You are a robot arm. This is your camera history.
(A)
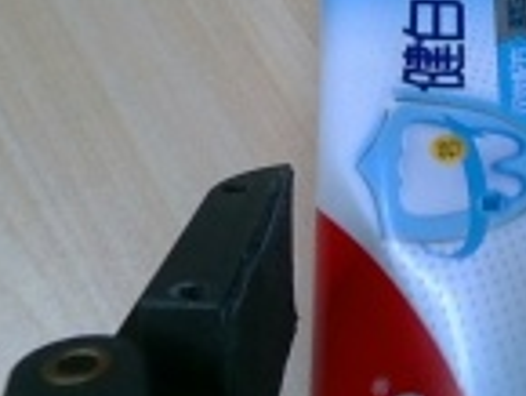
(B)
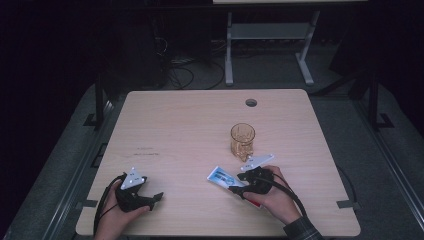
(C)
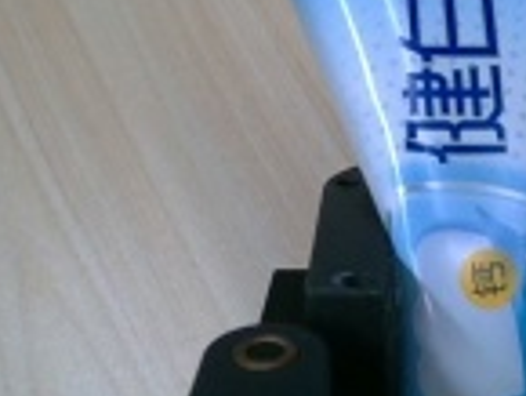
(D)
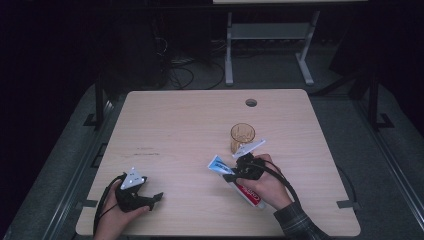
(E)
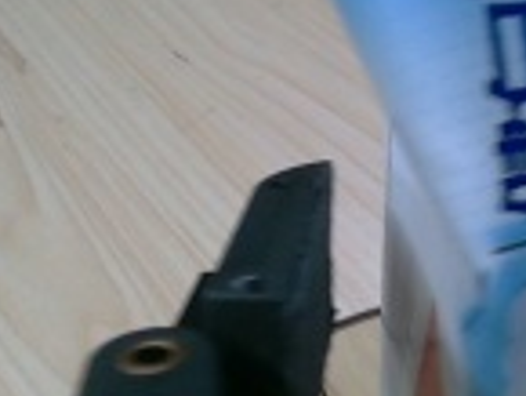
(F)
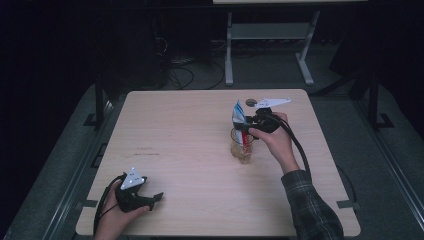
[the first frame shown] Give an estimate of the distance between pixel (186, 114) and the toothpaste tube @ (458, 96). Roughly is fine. 0.06 meters.
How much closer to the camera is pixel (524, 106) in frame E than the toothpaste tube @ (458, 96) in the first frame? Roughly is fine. 0.05 meters.
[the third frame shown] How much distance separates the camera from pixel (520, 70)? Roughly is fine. 0.08 meters.
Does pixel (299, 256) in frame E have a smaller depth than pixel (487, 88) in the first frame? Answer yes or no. Yes.
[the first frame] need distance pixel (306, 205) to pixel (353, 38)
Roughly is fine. 0.03 meters.
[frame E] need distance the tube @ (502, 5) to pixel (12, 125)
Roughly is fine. 0.32 meters.
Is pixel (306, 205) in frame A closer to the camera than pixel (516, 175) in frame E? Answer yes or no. No.
